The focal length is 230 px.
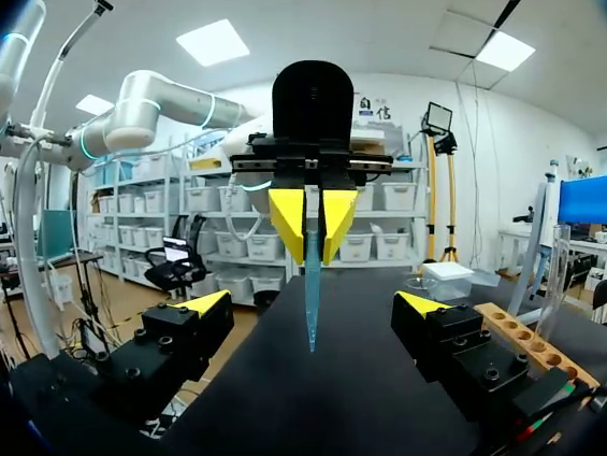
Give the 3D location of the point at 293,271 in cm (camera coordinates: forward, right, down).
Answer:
(196.5, -8.6, 38.1)

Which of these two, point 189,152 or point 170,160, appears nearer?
point 170,160

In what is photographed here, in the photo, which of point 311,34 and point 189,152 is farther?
point 189,152

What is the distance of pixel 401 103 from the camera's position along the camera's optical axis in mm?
2135

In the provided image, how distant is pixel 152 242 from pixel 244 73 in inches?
90.12

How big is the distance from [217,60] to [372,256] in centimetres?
257.3

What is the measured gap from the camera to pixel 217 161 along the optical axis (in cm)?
206.3

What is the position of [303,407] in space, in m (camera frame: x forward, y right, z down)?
(0.201, -0.003, 0.207)

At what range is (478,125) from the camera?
1.957 meters

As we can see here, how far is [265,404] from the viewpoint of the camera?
0.203 m

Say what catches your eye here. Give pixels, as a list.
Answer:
- test tube [309,275]

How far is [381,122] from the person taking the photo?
2.191m

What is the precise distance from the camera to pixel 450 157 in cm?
170.4

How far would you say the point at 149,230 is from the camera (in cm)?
220.9

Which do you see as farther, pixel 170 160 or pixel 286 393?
pixel 170 160

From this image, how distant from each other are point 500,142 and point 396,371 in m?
3.151

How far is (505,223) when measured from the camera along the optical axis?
1973mm

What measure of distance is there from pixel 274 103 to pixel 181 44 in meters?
2.413
